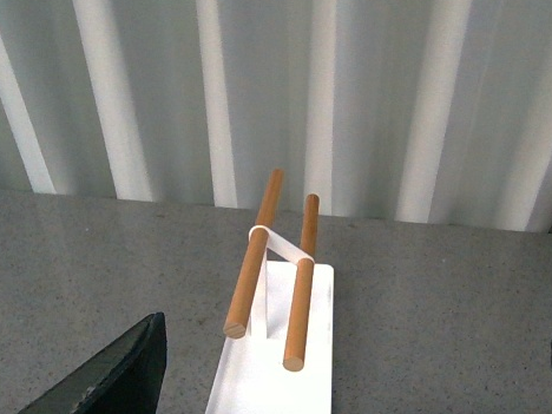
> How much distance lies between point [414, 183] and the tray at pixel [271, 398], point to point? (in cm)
Straight line: 38 cm.
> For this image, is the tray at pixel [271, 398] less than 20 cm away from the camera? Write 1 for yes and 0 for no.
0
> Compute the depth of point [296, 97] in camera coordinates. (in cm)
The camera is 65 cm from point [296, 97].
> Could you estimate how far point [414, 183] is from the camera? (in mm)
The camera is 667 mm from point [414, 183].
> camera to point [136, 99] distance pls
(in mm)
Point [136, 99] sits about 677 mm away.
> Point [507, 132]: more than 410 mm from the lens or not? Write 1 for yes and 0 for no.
1
